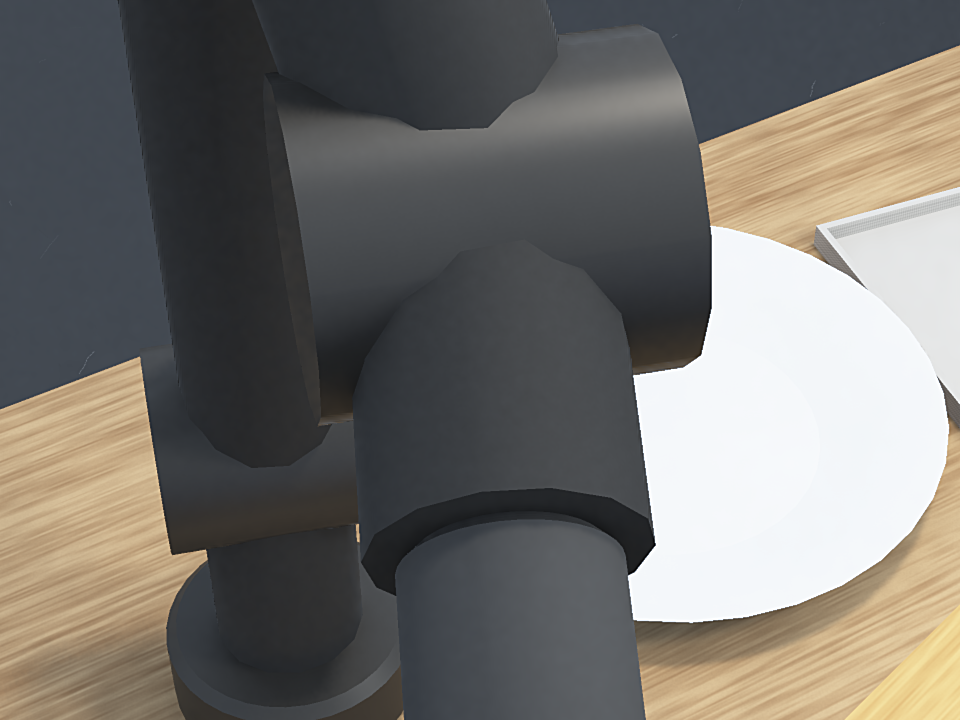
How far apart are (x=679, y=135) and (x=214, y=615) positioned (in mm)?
402

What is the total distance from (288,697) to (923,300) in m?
0.354

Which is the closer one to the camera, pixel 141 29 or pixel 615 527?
pixel 615 527

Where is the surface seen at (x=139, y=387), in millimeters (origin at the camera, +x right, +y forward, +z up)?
(-145, 853, -12)

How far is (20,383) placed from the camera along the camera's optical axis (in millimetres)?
1756

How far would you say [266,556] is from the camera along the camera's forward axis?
65.7 centimetres

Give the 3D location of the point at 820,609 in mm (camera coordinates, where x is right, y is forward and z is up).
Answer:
(129, 762, -95)

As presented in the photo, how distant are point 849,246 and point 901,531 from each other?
0.626 ft

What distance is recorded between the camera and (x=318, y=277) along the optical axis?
351 mm

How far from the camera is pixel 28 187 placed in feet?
6.413

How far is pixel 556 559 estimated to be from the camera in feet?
1.092

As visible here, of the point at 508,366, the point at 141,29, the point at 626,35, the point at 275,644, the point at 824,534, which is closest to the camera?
the point at 508,366

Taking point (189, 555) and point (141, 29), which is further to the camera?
point (189, 555)

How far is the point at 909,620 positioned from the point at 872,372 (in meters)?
0.121

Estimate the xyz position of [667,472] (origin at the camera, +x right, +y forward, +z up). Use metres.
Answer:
(0.076, 0.809, -0.045)

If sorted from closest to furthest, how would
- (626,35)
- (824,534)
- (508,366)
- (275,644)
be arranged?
(508,366)
(626,35)
(275,644)
(824,534)

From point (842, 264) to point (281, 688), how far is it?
1.123ft

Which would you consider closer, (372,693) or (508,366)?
(508,366)

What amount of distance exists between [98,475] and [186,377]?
9.19 inches

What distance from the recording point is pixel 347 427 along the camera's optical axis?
625 mm

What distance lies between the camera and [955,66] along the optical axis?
1017 millimetres

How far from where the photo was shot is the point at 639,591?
75.0cm

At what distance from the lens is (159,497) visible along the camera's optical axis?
2.648ft
